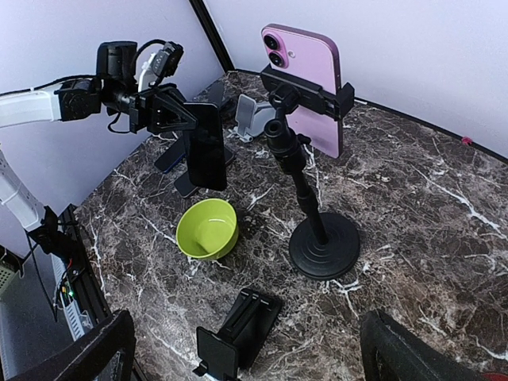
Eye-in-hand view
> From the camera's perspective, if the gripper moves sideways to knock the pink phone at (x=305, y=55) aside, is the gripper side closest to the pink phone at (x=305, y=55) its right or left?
right
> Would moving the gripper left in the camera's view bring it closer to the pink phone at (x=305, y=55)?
no
